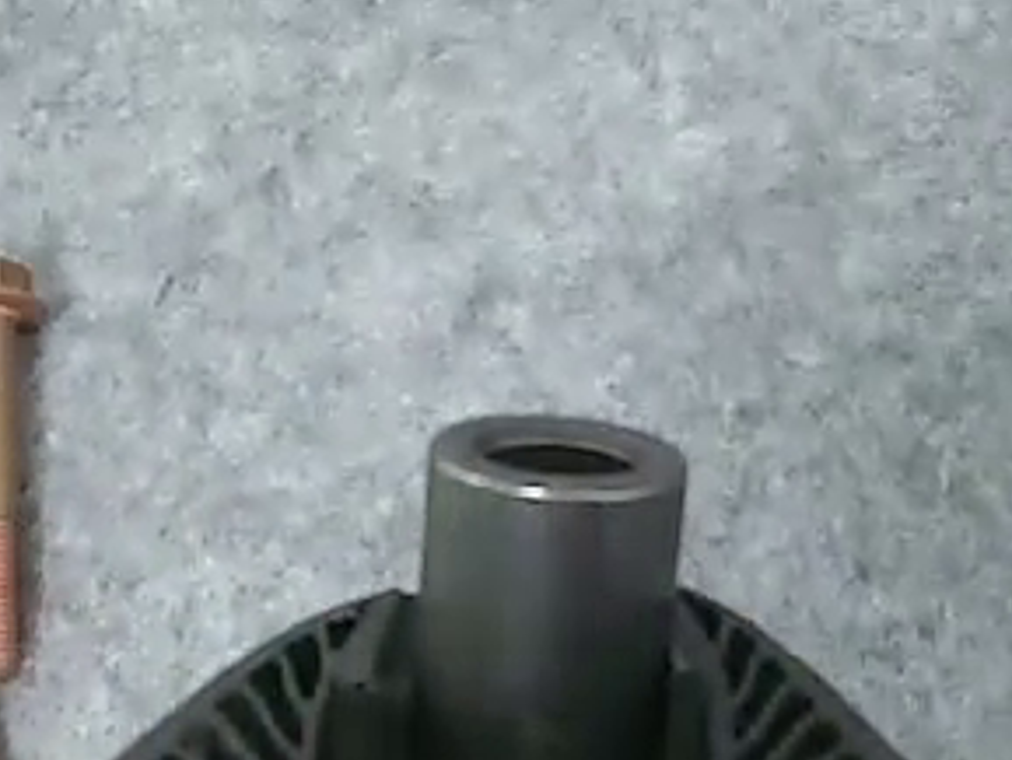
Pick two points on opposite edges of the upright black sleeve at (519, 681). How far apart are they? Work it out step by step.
Real span ≈ 1.9 cm
Opposite edges: (419, 672), (663, 694)
Apparent span = √((663 − 419)² + (694 − 672)²) = 245 px
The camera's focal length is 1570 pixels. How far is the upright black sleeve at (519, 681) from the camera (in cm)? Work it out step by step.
Distance = focal length × real span ÷ apparent span = 1570 × 1.9 ÷ 245 = 12.2 cm
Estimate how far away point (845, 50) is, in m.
0.286
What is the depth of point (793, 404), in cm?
26.1
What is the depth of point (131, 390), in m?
0.284
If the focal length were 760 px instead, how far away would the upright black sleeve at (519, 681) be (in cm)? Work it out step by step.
Distance = focal length × real span ÷ apparent span = 760 × 1.9 ÷ 245 = 5.9 cm
